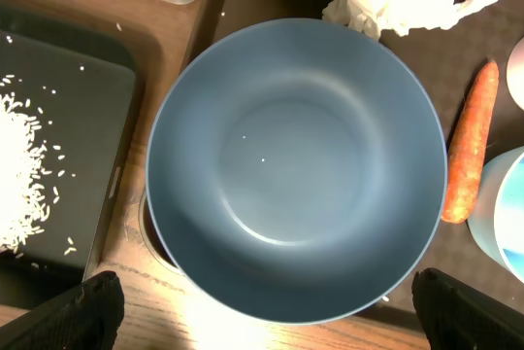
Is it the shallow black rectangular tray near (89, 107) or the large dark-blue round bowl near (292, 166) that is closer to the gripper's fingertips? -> The large dark-blue round bowl
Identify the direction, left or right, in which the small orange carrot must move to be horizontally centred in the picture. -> Left
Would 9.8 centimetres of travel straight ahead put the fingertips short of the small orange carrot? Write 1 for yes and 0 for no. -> 1
